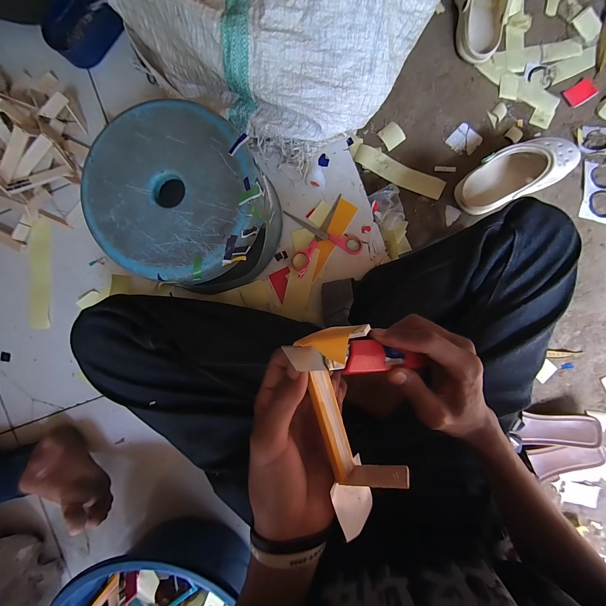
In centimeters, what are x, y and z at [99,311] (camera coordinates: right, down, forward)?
(-25.3, 1.0, 34.4)

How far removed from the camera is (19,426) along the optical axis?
1.772 ft

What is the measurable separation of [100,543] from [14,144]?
75.5cm

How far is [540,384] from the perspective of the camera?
1.892 ft

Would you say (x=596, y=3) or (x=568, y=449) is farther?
(x=596, y=3)

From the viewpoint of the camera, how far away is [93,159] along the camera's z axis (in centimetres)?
35.1

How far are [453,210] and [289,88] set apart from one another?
39.7 cm

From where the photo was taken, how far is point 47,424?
0.525 m

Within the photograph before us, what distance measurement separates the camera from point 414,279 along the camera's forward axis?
434mm

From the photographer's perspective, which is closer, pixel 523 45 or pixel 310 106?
pixel 310 106

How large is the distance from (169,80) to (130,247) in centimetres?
28.9

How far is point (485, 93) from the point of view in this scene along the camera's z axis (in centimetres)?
61.9

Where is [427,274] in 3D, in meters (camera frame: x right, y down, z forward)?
(0.189, -0.044, 0.424)

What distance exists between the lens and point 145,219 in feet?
1.170

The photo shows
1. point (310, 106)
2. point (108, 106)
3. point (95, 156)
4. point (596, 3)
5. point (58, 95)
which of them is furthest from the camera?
point (596, 3)

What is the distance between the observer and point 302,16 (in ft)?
1.191

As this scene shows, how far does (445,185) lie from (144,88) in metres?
0.611

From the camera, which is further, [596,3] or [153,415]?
[596,3]

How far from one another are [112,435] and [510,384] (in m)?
0.673

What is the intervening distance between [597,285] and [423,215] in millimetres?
373

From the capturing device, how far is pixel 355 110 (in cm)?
43.2

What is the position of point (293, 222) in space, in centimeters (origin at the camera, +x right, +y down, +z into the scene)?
(-1.7, -14.5, 50.5)

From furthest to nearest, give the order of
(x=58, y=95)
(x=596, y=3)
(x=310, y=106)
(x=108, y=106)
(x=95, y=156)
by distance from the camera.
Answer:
1. (x=596, y=3)
2. (x=108, y=106)
3. (x=58, y=95)
4. (x=310, y=106)
5. (x=95, y=156)
